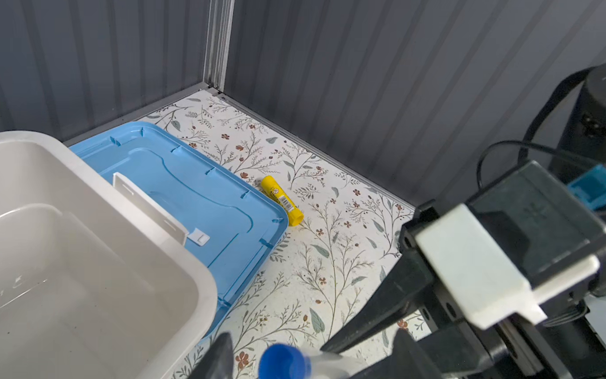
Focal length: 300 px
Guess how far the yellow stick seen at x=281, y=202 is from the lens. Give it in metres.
Somewhere near 0.512m.
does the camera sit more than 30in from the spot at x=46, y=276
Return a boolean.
False
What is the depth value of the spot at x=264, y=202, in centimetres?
51.7cm from the camera.
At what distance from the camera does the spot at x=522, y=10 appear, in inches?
Its depth is about 17.9in.
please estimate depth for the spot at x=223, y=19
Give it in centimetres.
67.7cm, roughly.
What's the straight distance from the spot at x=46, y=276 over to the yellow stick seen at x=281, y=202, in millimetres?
307mm
